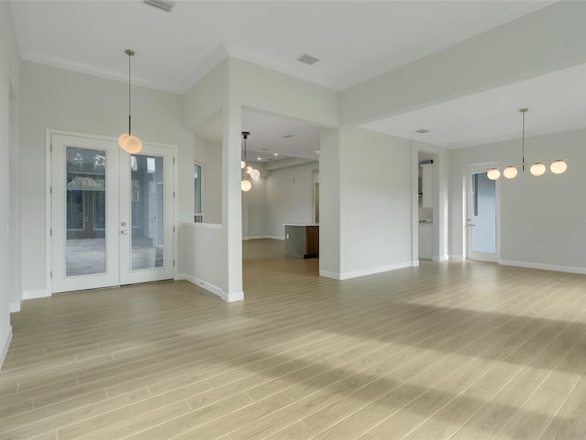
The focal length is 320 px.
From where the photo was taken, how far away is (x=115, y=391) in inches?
85.4

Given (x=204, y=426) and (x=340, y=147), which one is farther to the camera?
(x=340, y=147)

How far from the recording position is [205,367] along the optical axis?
2.55 metres

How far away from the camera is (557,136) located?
707 cm

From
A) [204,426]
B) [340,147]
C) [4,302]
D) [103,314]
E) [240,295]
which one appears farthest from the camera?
[340,147]

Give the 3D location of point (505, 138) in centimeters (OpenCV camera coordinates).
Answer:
(502, -192, 778)

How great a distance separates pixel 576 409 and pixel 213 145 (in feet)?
27.4

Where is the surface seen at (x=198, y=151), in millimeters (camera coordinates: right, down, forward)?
(-2359, -1711, 7957)

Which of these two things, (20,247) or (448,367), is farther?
(20,247)

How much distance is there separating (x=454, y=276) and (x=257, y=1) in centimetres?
576

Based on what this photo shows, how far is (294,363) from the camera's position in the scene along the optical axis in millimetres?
2644

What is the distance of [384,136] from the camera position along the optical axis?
6947mm

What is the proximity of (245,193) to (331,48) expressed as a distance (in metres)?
10.1

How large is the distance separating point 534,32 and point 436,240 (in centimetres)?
578

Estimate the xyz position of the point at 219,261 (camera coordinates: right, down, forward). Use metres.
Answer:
(-1.08, 0.61, 4.67)

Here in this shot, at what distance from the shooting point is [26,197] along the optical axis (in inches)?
173

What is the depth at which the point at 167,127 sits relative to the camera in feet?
18.3

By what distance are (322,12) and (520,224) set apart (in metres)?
6.81

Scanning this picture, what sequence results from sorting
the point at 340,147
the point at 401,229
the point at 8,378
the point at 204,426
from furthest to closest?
the point at 401,229 > the point at 340,147 > the point at 8,378 > the point at 204,426

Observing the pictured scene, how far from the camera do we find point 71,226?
4.75m

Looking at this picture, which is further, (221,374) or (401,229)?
(401,229)

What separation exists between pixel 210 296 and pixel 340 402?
2.96 meters

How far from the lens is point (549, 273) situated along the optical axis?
22.3ft
